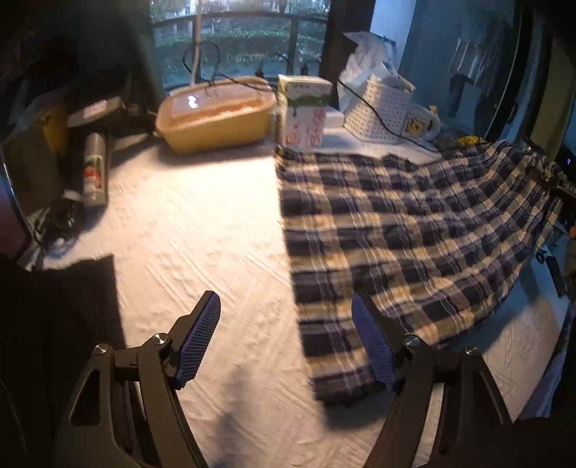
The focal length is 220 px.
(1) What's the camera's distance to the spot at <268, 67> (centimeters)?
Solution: 147.8 centimeters
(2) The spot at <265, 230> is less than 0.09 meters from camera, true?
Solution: no
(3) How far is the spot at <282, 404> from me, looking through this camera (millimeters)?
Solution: 113 millimeters
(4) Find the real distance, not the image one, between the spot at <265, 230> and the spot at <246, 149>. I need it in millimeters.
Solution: 154 millimeters
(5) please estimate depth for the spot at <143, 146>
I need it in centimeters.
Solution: 28.3 centimeters
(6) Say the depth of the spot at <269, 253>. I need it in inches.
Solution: 7.4 inches
